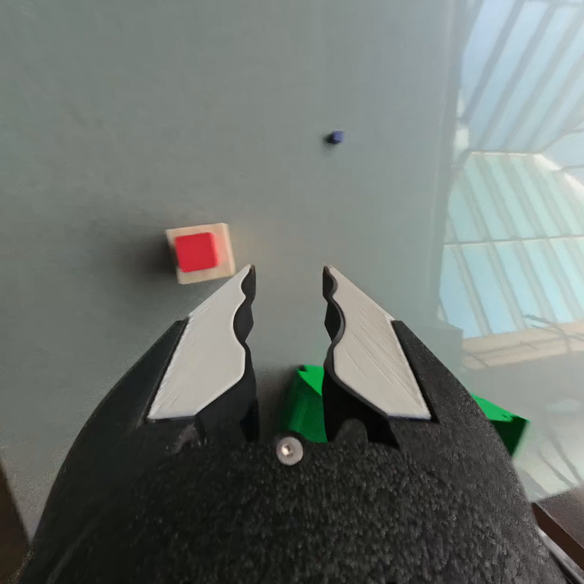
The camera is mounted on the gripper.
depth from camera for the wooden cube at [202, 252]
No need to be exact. around 20 centimetres
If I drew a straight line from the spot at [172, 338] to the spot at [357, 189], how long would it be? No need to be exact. around 29 centimetres
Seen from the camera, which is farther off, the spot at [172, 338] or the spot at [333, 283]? the spot at [333, 283]
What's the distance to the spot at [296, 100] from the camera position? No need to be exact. around 26 centimetres
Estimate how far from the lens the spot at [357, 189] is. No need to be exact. around 30 centimetres
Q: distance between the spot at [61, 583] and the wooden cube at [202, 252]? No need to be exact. around 19 centimetres
